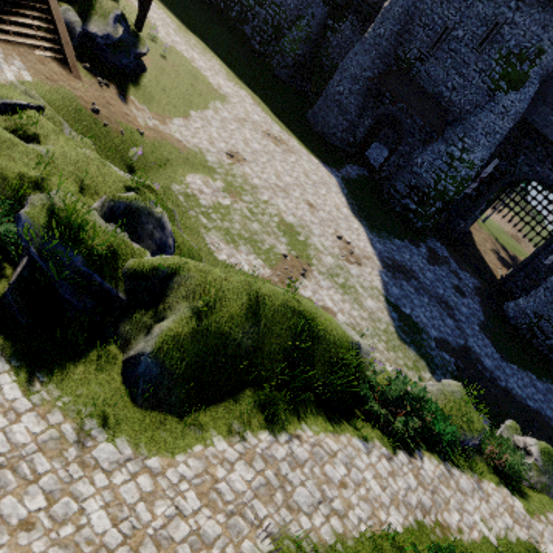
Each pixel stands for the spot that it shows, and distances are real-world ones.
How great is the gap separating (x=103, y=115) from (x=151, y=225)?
27.8ft

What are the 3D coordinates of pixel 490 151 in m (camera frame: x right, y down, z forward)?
(13.15, -7.62, 31.53)

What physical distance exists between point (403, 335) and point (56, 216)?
16.2 metres

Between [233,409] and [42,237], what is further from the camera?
[233,409]

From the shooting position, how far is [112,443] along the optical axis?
28.1 feet

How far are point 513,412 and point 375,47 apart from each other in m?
23.9

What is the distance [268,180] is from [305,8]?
21.1 metres

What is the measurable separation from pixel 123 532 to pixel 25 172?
894cm

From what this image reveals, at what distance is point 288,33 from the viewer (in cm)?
3946

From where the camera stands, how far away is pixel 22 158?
1259cm

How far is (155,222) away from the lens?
44.2 feet

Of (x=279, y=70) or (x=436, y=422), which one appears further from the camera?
(x=279, y=70)

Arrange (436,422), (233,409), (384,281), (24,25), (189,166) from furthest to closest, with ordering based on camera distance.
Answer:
(384,281)
(189,166)
(24,25)
(436,422)
(233,409)

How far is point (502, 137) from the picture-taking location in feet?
103

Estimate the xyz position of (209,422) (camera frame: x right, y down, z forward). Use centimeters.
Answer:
(-137, 300, 993)

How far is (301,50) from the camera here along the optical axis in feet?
130

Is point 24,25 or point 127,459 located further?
point 24,25

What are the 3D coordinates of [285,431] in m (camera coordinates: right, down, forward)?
(0.19, 3.44, 10.72)

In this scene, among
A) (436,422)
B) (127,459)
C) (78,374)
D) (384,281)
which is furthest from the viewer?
(384,281)

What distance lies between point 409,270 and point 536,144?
41.1ft

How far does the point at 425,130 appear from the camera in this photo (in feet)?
108

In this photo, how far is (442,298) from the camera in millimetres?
27931

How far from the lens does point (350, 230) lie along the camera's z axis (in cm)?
2708
